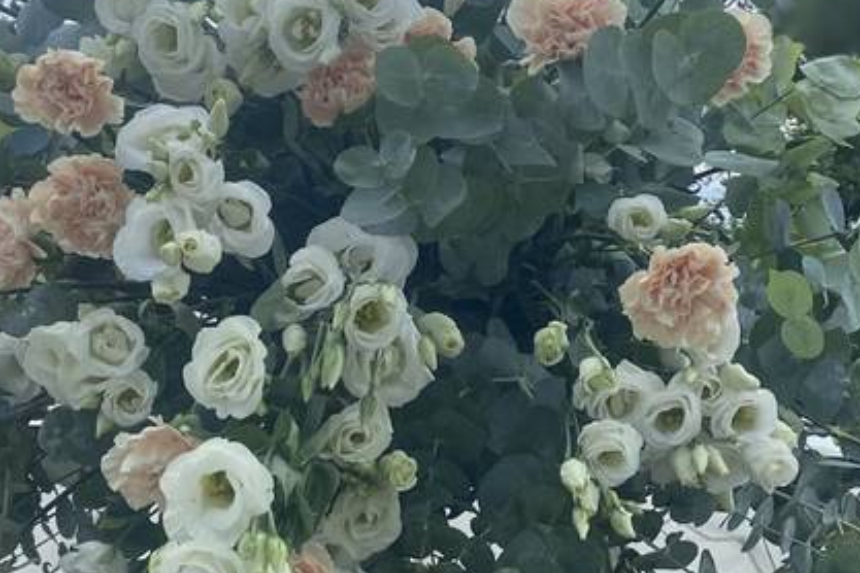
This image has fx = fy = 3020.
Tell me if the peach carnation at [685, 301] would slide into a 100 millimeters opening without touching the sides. yes
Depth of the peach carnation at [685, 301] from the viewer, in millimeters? 1688 millimeters
